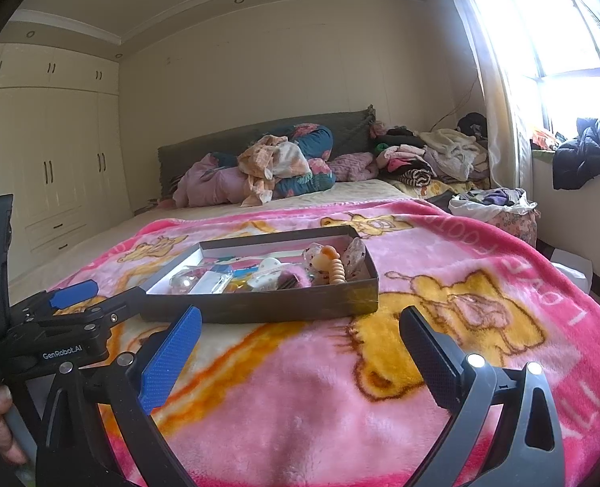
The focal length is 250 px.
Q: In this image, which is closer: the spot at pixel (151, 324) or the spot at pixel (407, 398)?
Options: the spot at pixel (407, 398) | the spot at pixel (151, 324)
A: the spot at pixel (407, 398)
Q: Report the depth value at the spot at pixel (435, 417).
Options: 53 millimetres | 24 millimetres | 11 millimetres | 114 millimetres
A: 114 millimetres
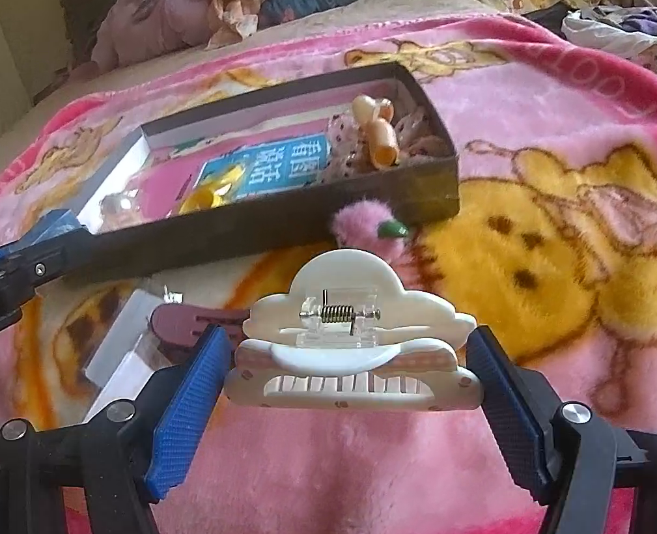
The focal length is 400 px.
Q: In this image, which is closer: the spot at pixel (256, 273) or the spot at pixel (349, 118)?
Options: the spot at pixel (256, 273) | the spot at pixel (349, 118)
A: the spot at pixel (256, 273)
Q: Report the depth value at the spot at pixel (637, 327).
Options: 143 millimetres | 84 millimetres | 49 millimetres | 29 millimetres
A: 143 millimetres
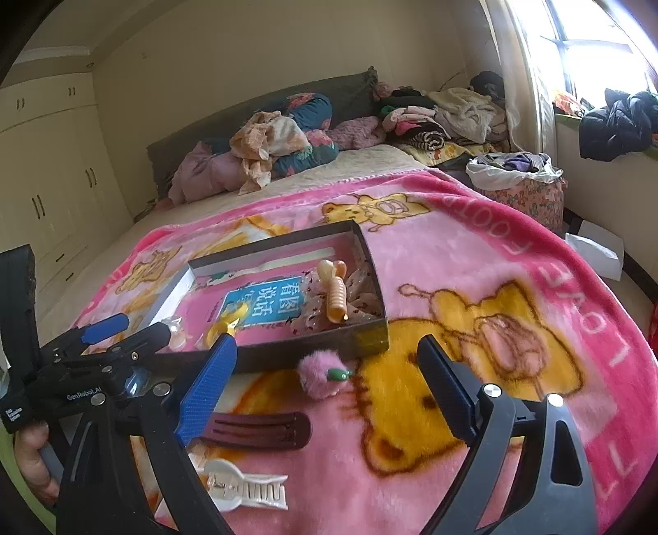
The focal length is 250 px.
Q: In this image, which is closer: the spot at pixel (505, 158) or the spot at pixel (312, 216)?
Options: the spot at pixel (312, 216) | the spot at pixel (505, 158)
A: the spot at pixel (312, 216)
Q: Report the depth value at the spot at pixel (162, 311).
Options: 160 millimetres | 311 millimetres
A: 311 millimetres
